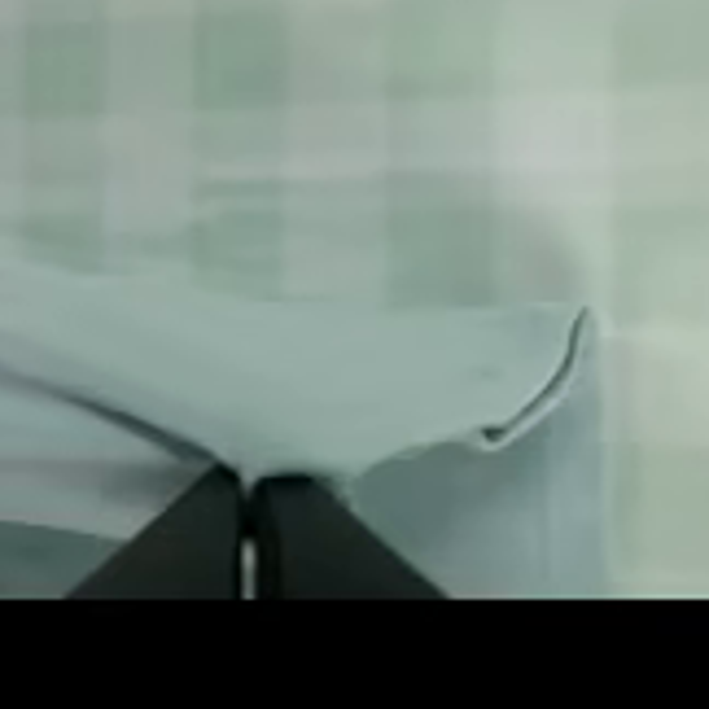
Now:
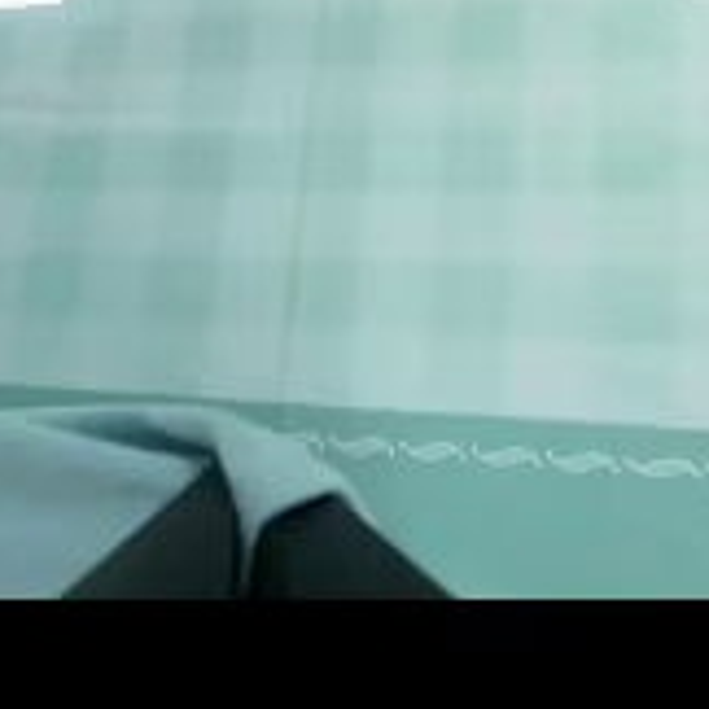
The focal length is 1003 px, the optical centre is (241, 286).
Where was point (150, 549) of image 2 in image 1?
on the gripper
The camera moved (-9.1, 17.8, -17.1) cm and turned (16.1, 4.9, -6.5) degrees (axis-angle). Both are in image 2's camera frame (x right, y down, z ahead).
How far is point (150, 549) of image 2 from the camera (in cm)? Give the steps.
Match in image 1: it moves with the camera, so can't triangulate
Depth by eye ≈ 14.5 cm
